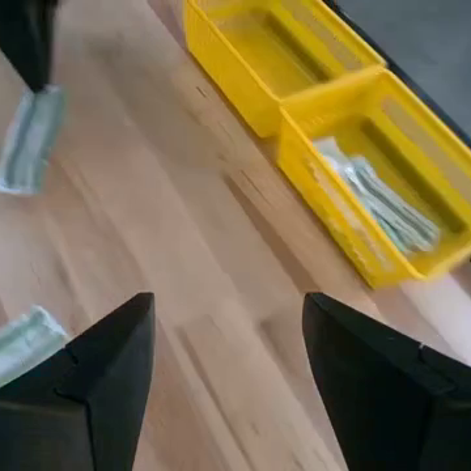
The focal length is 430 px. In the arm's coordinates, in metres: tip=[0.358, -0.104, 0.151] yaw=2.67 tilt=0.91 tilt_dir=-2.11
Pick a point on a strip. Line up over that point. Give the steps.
Strip: pixel (37, 122)
Where the gripper would land: (187, 411)
Gap right in the image: about -0.122 m
Gap up in the image: about 0.208 m
Image right, in the arm's axes = (cos(yaw), sin(yaw)) = (cos(2.67), sin(2.67)) = (-0.891, 0.454)
Image up, in the arm's axes = (-sin(yaw), cos(yaw)) = (-0.454, -0.891)
Move = gap right * image right + gap up * image up = -0.122 * (-0.891, 0.454) + 0.208 * (-0.454, -0.891) = (0.014, -0.241) m
Goal = tip + move = (0.358, -0.104) + (0.014, -0.241) = (0.372, -0.345) m
Length of the move = sqrt(0.014^2 + (-0.241)^2) = 0.241 m
Lined up before the move (within 0.02 m)? 0.241 >= 0.02, so no
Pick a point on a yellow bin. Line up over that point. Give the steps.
Yellow bin: pixel (363, 110)
Where the gripper would land: (187, 411)
Gap right in the image: about 0.142 m
Gap up in the image: about 0.234 m
Image right, in the arm's axes = (cos(yaw), sin(yaw)) = (cos(2.67), sin(2.67)) = (-0.891, 0.454)
Image up, in the arm's axes = (-sin(yaw), cos(yaw)) = (-0.454, -0.891)
Move = gap right * image right + gap up * image up = 0.142 * (-0.891, 0.454) + 0.234 * (-0.454, -0.891) = (-0.233, -0.144) m
Goal = tip + move = (0.358, -0.104) + (-0.233, -0.144) = (0.125, -0.248) m
Length of the move = sqrt((-0.233)^2 + (-0.144)^2) = 0.274 m
Lined up before the move (within 0.02 m)? 0.274 >= 0.02, so no
